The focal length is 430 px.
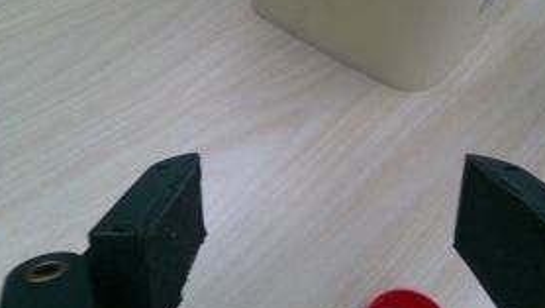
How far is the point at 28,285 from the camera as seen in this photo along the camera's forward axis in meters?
0.07

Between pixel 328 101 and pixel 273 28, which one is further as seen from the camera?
pixel 273 28

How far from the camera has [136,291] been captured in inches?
2.83

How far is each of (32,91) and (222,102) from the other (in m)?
0.10

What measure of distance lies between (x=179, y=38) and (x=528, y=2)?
0.829ft

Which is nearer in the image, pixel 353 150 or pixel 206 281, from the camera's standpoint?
pixel 206 281

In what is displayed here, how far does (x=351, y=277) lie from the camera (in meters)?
0.18

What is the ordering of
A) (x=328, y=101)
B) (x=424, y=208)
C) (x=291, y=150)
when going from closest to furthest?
1. (x=424, y=208)
2. (x=291, y=150)
3. (x=328, y=101)

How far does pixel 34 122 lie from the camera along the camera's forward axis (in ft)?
0.75

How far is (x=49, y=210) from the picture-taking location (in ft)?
0.64

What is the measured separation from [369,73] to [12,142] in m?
0.19

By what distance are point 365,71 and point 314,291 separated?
135 millimetres

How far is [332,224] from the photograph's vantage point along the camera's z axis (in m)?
0.19

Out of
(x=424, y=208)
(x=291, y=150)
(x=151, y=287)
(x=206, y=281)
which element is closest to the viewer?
(x=151, y=287)

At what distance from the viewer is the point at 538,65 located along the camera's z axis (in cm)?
26.1

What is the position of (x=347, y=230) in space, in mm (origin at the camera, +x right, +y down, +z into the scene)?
(34, 35, 190)

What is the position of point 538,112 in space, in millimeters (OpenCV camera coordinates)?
(152, -24, 235)

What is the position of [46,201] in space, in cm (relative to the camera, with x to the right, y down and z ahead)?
(-10.3, 2.2, 19.9)

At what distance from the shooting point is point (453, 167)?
0.21m

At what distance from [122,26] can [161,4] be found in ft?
0.10

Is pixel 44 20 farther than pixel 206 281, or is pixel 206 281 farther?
pixel 44 20

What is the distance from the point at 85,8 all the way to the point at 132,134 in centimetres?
11.9

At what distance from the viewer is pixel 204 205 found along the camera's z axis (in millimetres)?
198
